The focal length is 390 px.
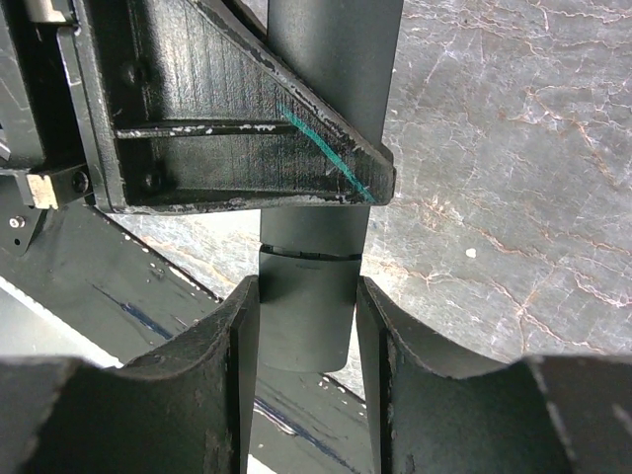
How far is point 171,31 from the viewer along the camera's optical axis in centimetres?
10.3

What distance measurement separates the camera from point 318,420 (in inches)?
13.06

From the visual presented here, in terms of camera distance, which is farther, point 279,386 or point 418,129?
point 279,386

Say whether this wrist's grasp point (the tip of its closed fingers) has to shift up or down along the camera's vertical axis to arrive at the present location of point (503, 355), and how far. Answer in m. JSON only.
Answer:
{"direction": "down", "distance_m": 0.070}

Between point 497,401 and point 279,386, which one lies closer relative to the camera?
point 497,401

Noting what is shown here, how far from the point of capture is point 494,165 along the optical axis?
255mm

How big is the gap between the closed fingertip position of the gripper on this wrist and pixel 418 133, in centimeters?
15.9

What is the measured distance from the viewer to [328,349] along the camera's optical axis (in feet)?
0.507

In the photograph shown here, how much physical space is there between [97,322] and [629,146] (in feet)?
1.417

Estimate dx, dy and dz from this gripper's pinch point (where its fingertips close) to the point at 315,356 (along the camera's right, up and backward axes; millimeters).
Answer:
(3, -30, -5)

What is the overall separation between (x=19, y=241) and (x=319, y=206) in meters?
0.343

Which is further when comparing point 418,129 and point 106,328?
point 106,328

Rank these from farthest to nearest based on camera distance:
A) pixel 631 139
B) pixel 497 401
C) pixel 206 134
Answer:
pixel 631 139
pixel 206 134
pixel 497 401

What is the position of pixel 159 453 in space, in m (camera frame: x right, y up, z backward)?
(-0.023, -0.032, -0.056)

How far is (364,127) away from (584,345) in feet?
0.856

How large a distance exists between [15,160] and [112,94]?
0.104 feet

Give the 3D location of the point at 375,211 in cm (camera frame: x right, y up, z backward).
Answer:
(4.4, 1.9, -27.9)

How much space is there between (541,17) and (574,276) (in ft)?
0.550

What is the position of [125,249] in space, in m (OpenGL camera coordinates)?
(-0.160, -0.010, -0.327)

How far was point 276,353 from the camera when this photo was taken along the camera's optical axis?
0.511 feet

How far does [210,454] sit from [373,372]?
50 millimetres

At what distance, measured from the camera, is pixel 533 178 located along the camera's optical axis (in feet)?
0.829

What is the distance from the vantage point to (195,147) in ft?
0.382

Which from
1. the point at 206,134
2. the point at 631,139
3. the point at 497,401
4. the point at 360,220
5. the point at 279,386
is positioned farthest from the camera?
the point at 279,386

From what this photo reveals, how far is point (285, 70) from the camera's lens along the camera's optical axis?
4.08 inches

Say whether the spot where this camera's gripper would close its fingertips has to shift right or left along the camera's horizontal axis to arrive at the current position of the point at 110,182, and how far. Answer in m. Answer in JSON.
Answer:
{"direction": "left", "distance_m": 0.055}

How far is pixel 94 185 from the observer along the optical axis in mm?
108
